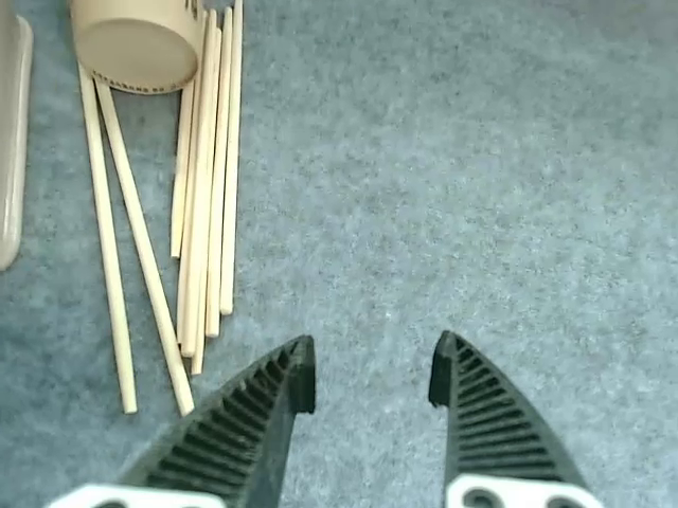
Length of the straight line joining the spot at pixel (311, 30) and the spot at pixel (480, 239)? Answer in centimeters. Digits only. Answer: 16.4
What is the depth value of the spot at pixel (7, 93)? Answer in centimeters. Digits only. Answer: 21.5
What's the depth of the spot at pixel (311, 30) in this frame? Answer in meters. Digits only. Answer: 0.295
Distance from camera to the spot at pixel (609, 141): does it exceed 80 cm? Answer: no
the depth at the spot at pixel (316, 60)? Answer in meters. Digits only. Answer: 0.286
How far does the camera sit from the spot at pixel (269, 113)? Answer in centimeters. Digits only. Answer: 26.2
